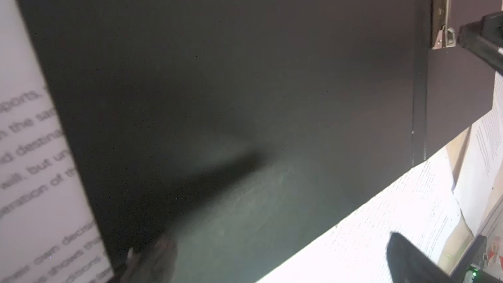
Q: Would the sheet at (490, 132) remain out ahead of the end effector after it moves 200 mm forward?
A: Yes
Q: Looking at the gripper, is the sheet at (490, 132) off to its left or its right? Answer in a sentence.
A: Relative to the end effector, the sheet at (490, 132) falls on the right.
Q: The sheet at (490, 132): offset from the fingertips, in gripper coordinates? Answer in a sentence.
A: In the end effector's frame, the offset from the fingertips to the sheet at (490, 132) is 352 mm right, 94 mm down and 252 mm forward.
